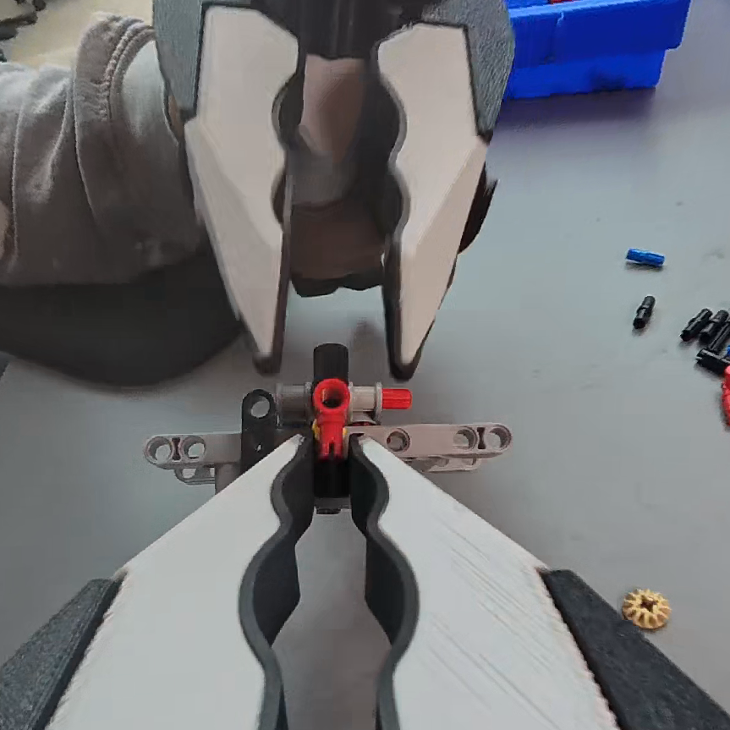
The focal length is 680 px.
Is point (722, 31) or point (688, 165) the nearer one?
point (688, 165)
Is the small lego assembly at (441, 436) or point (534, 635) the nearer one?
point (534, 635)
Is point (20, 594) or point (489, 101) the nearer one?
point (489, 101)
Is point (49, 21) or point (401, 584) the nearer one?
point (401, 584)
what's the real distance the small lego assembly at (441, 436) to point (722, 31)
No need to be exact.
46 centimetres
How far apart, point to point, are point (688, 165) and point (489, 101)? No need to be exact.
23 centimetres
